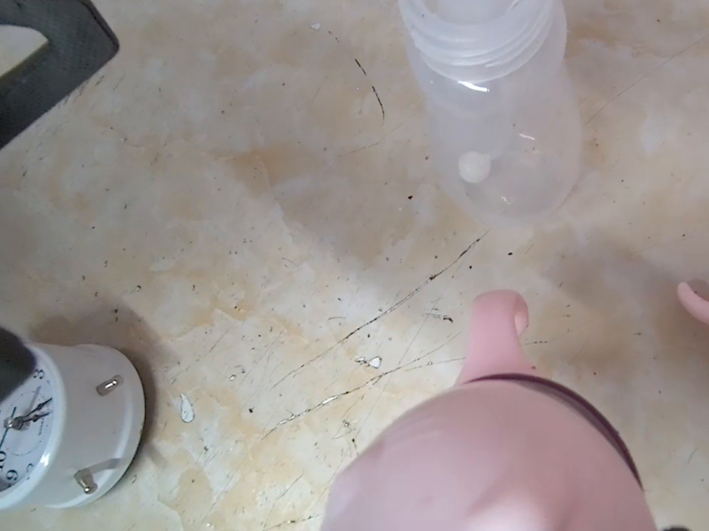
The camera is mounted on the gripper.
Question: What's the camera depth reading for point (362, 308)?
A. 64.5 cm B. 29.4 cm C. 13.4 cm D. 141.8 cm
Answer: B

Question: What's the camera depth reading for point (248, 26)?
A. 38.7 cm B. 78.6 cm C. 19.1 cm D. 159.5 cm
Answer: A

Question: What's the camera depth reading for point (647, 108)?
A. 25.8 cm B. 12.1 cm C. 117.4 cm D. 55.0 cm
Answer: A

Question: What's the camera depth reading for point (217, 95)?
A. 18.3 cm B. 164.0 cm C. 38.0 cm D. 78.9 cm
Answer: C

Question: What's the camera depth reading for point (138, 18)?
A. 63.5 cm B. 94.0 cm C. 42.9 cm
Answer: C

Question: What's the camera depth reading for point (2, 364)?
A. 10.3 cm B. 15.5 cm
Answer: A

